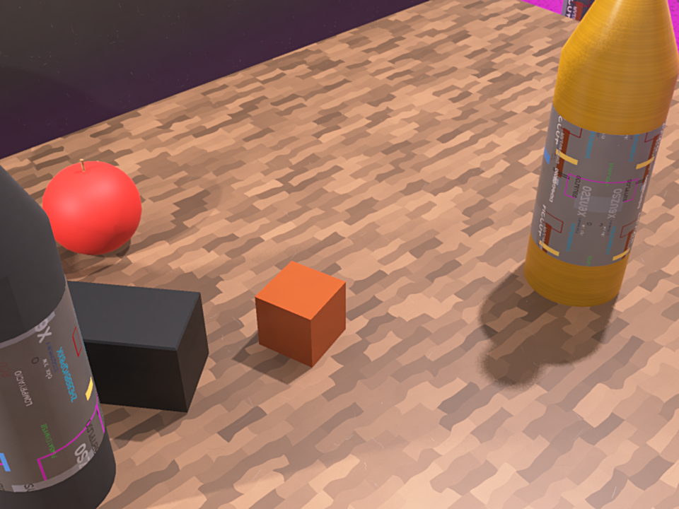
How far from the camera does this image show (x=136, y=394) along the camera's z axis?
1.795 ft

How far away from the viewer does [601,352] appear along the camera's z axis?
23.45 inches

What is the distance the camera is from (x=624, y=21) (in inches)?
20.07

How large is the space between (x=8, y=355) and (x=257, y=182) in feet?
1.31

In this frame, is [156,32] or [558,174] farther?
[156,32]

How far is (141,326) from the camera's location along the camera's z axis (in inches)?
20.92

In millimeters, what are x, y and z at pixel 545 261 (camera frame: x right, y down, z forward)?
(155, 6, 625)

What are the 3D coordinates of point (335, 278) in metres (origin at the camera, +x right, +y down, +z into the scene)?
(-0.003, 0.017, 0.589)

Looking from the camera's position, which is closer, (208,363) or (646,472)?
(646,472)

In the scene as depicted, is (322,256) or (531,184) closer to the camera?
(322,256)

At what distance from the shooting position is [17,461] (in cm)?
44.2

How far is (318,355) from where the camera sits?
1.926ft

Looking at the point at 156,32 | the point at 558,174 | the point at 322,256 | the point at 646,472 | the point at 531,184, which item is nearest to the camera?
the point at 646,472

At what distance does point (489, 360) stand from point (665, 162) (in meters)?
0.33

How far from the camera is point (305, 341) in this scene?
22.53 inches

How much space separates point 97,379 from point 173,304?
2.71 inches

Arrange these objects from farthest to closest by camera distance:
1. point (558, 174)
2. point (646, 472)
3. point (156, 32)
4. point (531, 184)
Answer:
point (156, 32), point (531, 184), point (558, 174), point (646, 472)

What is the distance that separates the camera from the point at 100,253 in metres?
0.67

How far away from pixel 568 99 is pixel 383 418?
243 millimetres

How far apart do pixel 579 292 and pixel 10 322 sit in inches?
16.08

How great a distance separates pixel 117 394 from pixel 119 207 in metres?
0.17

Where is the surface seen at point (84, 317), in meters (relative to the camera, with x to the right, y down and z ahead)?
(-0.165, 0.041, 0.538)

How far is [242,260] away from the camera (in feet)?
2.23
